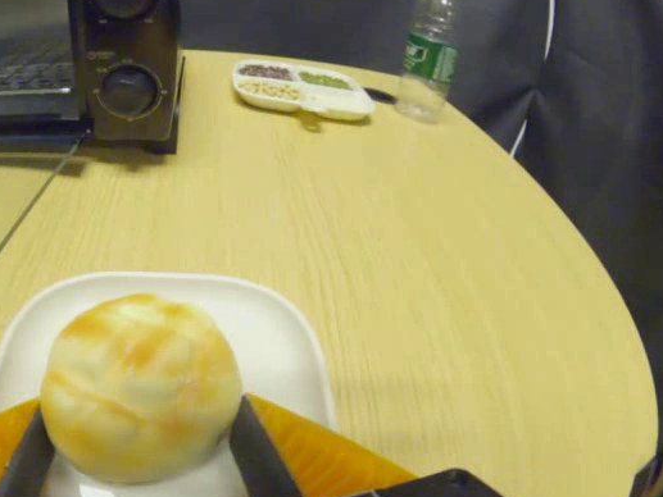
The surface at (78,439) or the surface at (344,245): which one is nearer the camera? Answer: The surface at (78,439).
Is the camera more than 20 inches away from the surface at (309,287)? Reply YES or NO. Answer: NO.
I'd like the distance from the camera to the surface at (450,428). Answer: 7 inches.
What depth does the camera see the surface at (193,409) at? Answer: 4 inches.
Between the surface at (314,288) and the surface at (411,37), which is nearer the lens? Answer: The surface at (314,288).
The surface at (314,288) and the surface at (450,428): distance? Answer: 4 inches.
